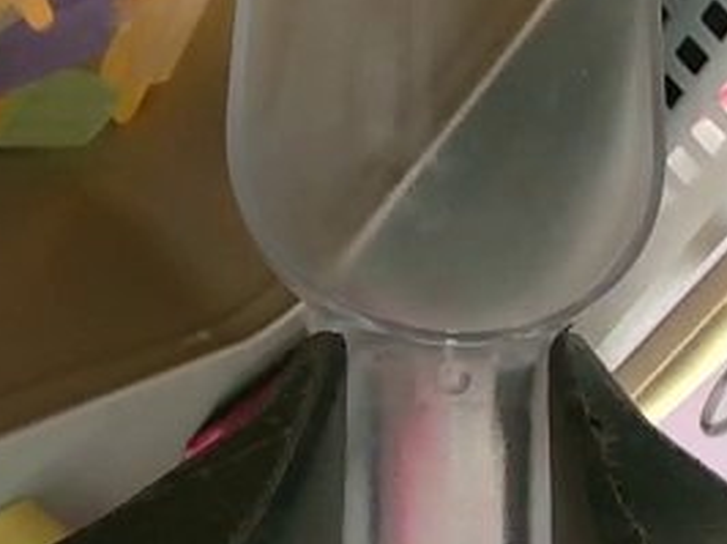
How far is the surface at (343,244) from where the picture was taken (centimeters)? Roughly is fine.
14
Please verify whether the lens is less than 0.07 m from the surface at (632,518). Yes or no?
No.
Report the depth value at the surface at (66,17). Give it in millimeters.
178
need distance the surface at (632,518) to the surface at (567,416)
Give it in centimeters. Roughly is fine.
3
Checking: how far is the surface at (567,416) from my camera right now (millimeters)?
111
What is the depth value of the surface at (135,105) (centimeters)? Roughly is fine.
21
